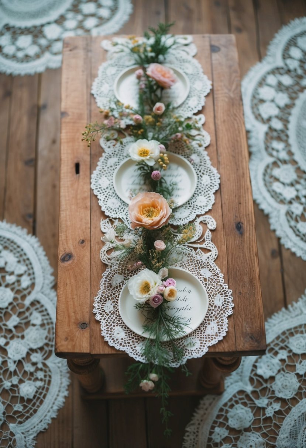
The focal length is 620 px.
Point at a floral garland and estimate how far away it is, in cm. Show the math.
Location: (151, 205)
Edges: (145, 33), (167, 434)
Size in pixels = √((167 − 145)² + (434 − 33)²) = 402 px
Actual size ≈ 89.0 cm
Distance = focal length × actual size ÷ size in pixels = 620 × 89.0 ÷ 402 = 137.3 cm
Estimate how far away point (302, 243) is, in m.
1.728
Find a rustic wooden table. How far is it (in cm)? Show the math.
Location: (90, 214)
Edges: (141, 394), (195, 37)
Size in pixels = √((195 − 141)² + (394 − 37)²) = 361 px
Actual size ≈ 82.8 cm
Distance = focal length × actual size ÷ size in pixels = 620 × 82.8 ÷ 361 = 142.2 cm
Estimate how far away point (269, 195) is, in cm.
176.1
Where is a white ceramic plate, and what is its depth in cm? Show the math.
Location: (180, 306)
Edges: (120, 314), (206, 295)
Size in pixels = √((206 − 120)² + (314 − 295)²) = 88 px
Actual size ≈ 19.2 cm
Distance = focal length × actual size ÷ size in pixels = 620 × 19.2 ÷ 88 = 135.3 cm
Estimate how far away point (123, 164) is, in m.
1.456
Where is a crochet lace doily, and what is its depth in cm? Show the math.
Location: (186, 263)
Edges: (95, 312), (228, 287)
Size in pixels = √((228 − 95)² + (312 − 287)²) = 135 px
Actual size ≈ 29.1 cm
Distance = focal length × actual size ÷ size in pixels = 620 × 29.1 ÷ 135 = 133.6 cm
